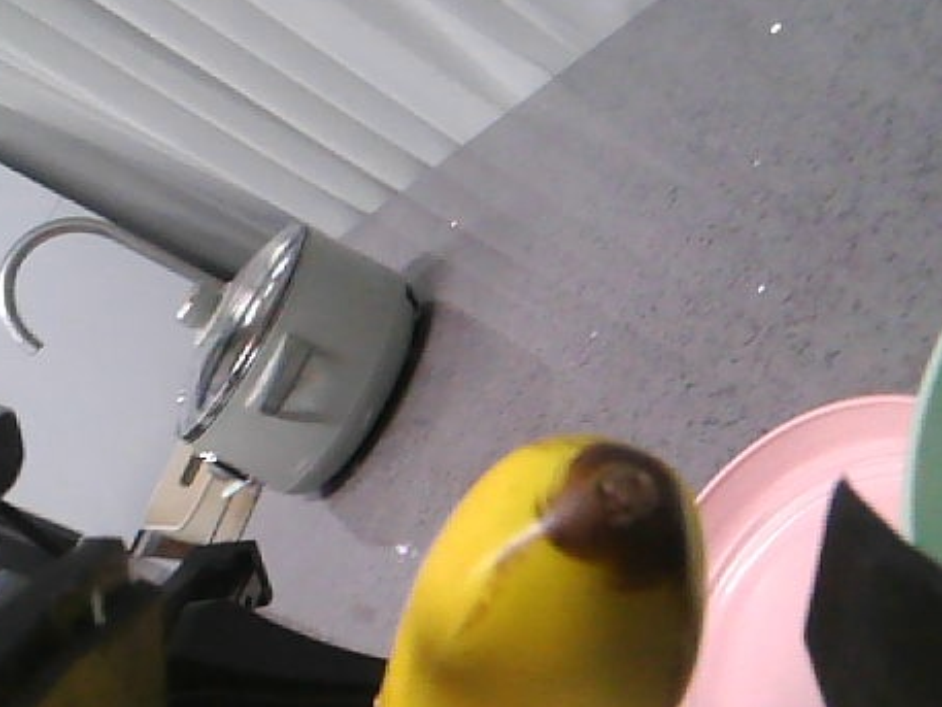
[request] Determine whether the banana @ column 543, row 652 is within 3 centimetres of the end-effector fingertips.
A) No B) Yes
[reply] B) Yes
